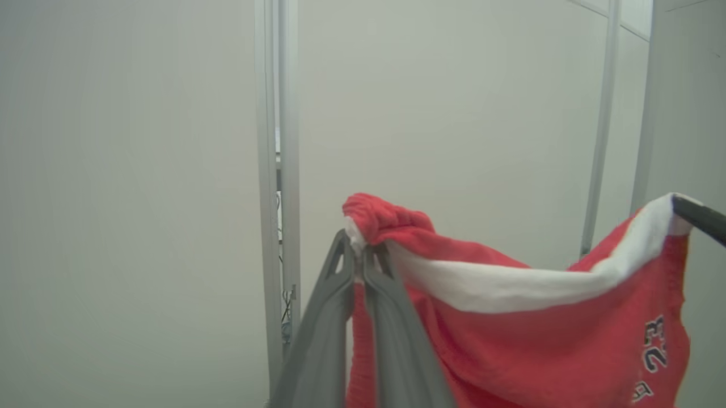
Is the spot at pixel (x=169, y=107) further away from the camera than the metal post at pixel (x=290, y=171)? Nope.
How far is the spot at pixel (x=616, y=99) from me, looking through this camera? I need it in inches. Around 34 in.
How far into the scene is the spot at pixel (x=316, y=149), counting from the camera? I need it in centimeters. Around 59 cm.
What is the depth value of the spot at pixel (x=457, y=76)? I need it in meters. Around 0.65 m.
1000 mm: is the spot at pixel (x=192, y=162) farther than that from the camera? Nope.
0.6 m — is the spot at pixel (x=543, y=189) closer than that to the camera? Nope.
